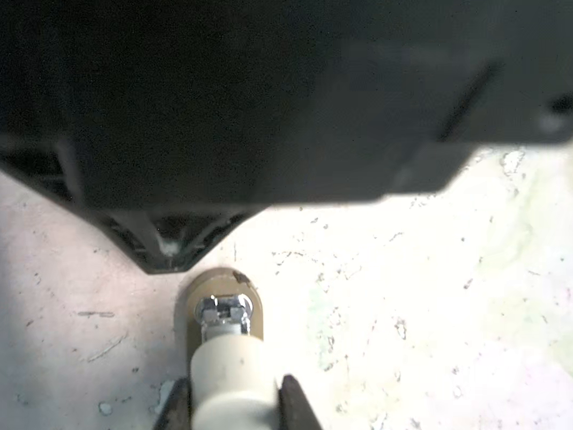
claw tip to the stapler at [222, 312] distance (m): 0.021
